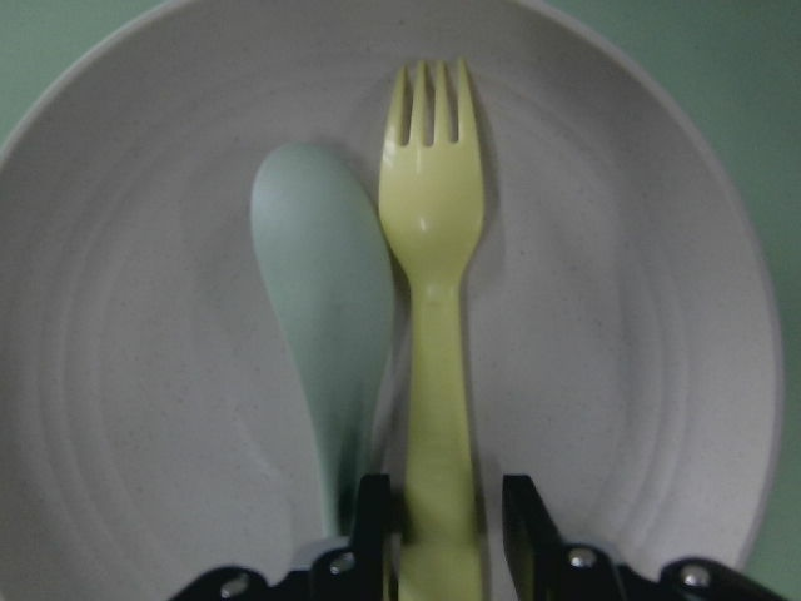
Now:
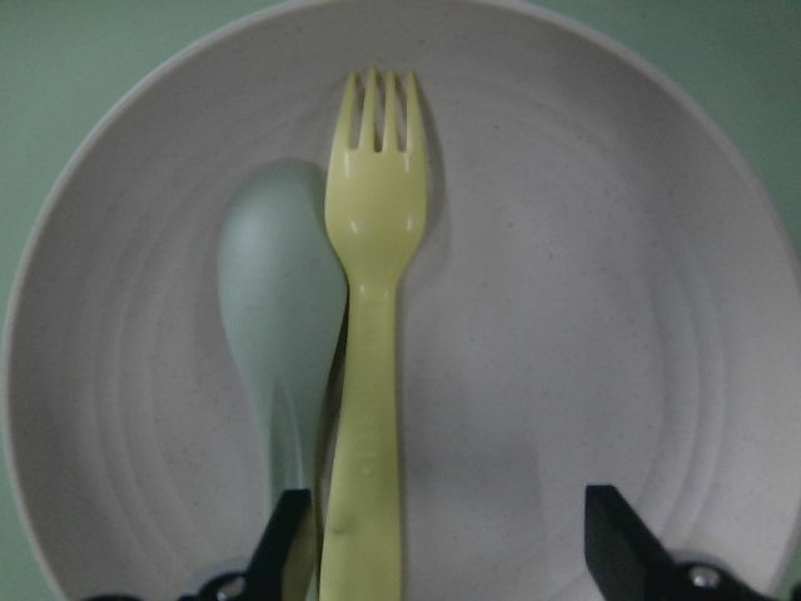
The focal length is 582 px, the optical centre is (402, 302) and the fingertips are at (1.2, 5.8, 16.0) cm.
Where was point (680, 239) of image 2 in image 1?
[651, 242]
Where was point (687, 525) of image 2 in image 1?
[642, 531]
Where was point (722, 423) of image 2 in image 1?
[683, 431]
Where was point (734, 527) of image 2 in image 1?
[688, 535]
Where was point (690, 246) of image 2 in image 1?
[661, 249]
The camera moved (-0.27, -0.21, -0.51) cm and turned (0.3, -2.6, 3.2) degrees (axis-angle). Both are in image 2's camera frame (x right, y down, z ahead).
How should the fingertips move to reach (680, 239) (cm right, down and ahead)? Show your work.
In image 1: (651, 242)
Lens distortion: small
With the camera's turn undone = (651, 242) rotated by (-0.3, 2.6, -3.2) degrees = (679, 229)
Disparity in y = 229 - 239 = -10 px
Pixels from centre = 229 - 302 = -73 px
Depth = (focal length * move down - pixels from centre * move ahead) / disparity = (582 * (-0.21) - (-73) * (-0.51)) / (-10) = (-122.22 - 37.23) / (-10) = -159.45 / (-10) = 15.9 cm
Right of the camera = (x - centre x) * depth / focal length = (680 - 402) * 15.9 / 582 = 7.6 cm
Down from the camera = (y - centre y) * depth / focal length = (239 - 302) * 15.9 / 582 = -1.7 cm
From the fingertips = (right, down, depth) - fingertips = (7.6, -1.7, 15.9) - (1.2, 5.8, 16.0) = (6.4, -7.5, -0.1) cm
Is that point where the fingertips would close? no
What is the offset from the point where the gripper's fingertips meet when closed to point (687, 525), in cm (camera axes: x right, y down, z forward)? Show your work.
In image 1: (642, 531)
Lens distortion: small
With the camera's turn undone = (642, 531) rotated by (-0.3, 2.6, -3.2) degrees = (687, 524)
Disparity in y = 524 - 525 = -1 px, too small to triangulate
Depth by eye: about 15.9 cm
Right of the camera = (x - centre x) * depth / focal length = (687 - 402) * 15.9 / 582 = 7.8 cm
Down from the camera = (y - centre y) * depth / focal length = (525 - 302) * 15.9 / 582 = 6.1 cm
From the fingertips = (right, down, depth) - fingertips = (7.8, 6.1, 15.9) - (1.2, 5.8, 16.0) = (6.6, 0.3, -0.1) cm
Is that point where the fingertips would close? no
